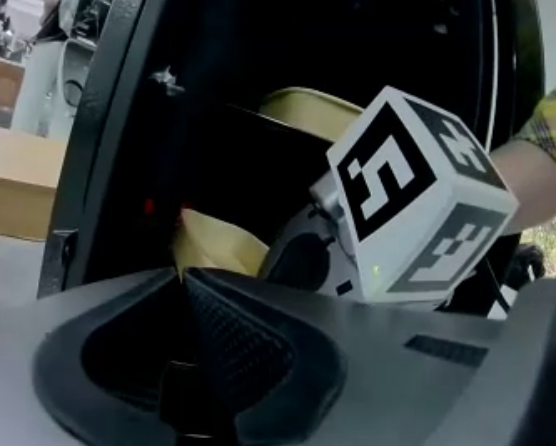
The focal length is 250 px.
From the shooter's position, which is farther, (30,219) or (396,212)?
(30,219)

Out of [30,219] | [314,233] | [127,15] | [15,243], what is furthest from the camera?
[15,243]

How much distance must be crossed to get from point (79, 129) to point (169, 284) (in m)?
0.106

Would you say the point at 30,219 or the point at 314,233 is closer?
the point at 314,233

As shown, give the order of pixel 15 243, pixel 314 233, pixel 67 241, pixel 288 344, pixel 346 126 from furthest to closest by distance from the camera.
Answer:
pixel 15 243
pixel 346 126
pixel 314 233
pixel 67 241
pixel 288 344

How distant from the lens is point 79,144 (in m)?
0.112

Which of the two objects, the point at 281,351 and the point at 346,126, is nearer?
the point at 281,351

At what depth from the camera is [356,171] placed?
156 mm

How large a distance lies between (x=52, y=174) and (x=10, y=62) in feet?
6.031

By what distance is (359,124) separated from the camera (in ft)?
0.512

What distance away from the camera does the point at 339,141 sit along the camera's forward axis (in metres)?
0.169

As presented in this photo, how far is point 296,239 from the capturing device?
0.224 m

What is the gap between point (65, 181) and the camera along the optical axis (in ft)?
0.381

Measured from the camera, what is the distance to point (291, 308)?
87 mm

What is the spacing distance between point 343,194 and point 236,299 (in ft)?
0.328

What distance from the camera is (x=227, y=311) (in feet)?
0.298

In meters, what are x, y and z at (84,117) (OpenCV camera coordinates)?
(-0.110, -0.057, 0.107)

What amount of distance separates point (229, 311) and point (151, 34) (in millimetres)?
150

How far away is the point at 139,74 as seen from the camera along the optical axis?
112 millimetres

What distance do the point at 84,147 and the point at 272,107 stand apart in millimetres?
228

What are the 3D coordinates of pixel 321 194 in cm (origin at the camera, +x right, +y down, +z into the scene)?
(3.1, -1.9, 18.6)

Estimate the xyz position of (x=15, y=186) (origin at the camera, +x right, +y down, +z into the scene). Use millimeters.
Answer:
(-467, -33, 298)
